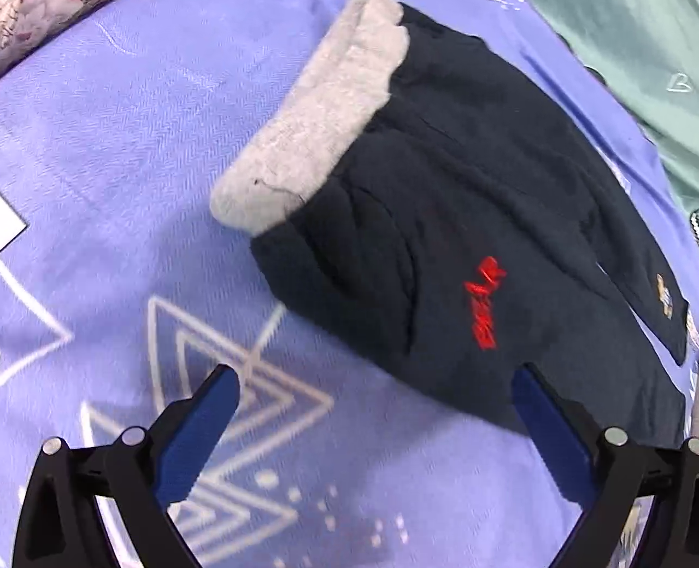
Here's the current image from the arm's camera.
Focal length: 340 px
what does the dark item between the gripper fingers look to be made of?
soft fabric
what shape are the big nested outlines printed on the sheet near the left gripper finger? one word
Triangles
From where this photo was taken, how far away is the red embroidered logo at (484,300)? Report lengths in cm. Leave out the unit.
16.5
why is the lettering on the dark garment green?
It isn't green, the lettering is red.
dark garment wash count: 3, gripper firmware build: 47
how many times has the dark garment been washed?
3 times
